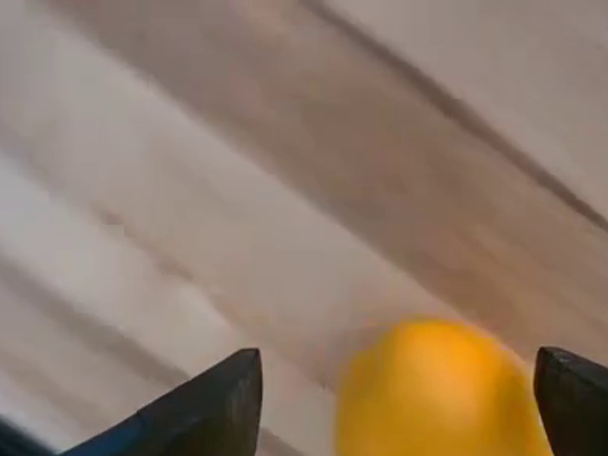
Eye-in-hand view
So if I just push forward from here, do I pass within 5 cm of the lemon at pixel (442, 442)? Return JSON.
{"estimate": true}
